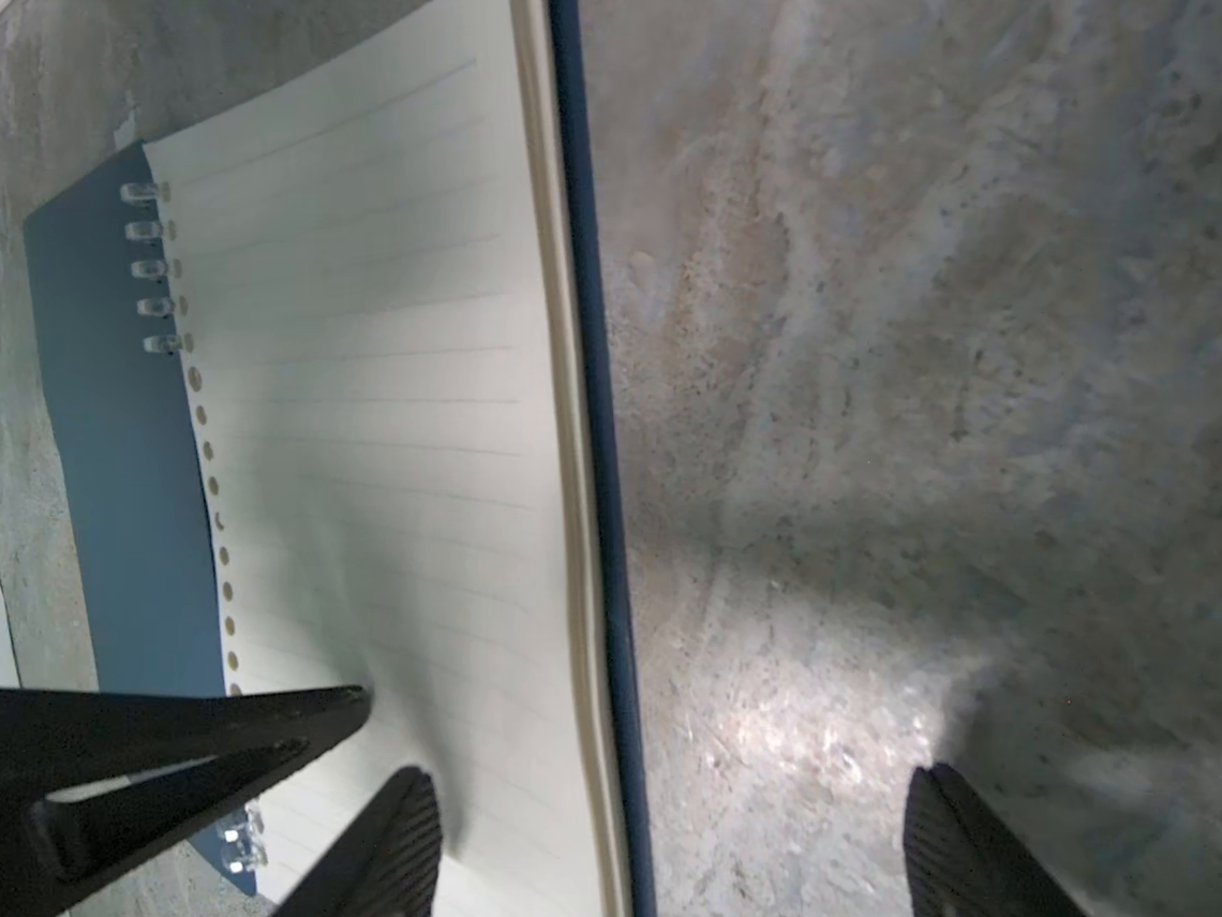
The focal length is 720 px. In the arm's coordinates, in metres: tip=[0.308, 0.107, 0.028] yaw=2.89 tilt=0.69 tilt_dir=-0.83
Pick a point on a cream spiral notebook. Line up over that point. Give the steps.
Cream spiral notebook: at (363, 206)
Where the gripper would land: (762, 707)
Error right in the image: about -0.097 m
Error up in the image: about 0.083 m
Image right, in the arm's axes = (cos(yaw), sin(yaw)) = (cos(2.89), sin(2.89)) = (-0.969, 0.249)
Image up, in the arm's axes = (-sin(yaw), cos(yaw)) = (-0.249, -0.969)
Move = error right * image right + error up * image up = -0.097 * (-0.969, 0.249) + 0.083 * (-0.249, -0.969) = (0.073, -0.105) m
New position = tip + move = (0.308, 0.107) + (0.073, -0.105) = (0.381, 0.002) m
Length of the move = sqrt(0.073^2 + (-0.105)^2) = 0.128 m
Lined up before the move (within 0.02 m)? 0.128 >= 0.02, so no
